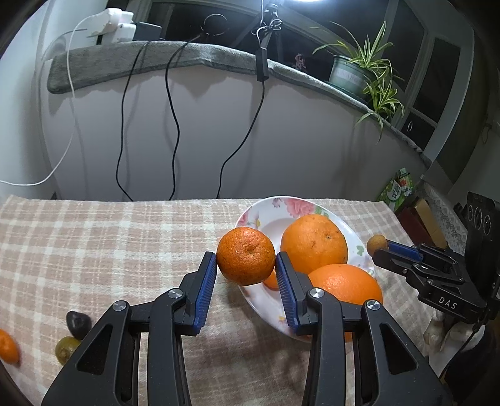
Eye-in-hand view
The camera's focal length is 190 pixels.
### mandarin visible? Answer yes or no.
yes

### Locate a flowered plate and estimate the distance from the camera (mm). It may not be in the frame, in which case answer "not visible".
[266, 215], 219 millimeters

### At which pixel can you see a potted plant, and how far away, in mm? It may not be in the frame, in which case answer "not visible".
[350, 75], 379 millimeters

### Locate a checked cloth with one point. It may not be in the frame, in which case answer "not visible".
[94, 250]

